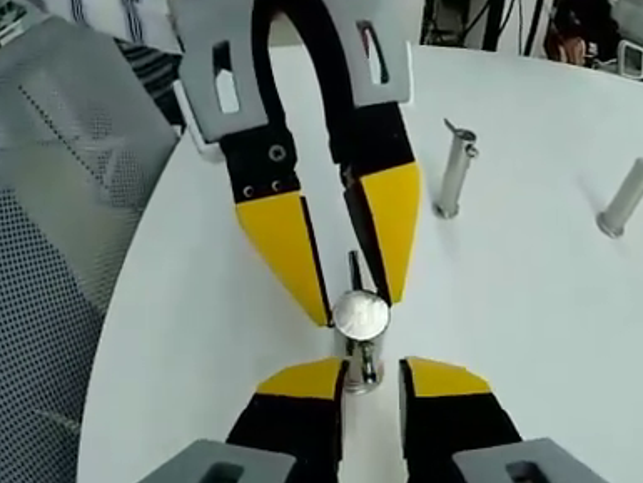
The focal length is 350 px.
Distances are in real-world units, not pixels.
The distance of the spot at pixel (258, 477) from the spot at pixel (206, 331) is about 13.7 centimeters.
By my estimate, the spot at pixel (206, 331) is 18.5 centimeters from the camera.
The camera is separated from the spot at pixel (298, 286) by 11.0 centimeters.
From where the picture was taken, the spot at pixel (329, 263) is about 21.1 centimeters away.
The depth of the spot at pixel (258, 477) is 5.8 centimeters.
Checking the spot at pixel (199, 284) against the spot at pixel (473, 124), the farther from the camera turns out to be the spot at pixel (473, 124).
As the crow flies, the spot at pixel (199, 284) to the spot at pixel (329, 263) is 8.0 centimeters.
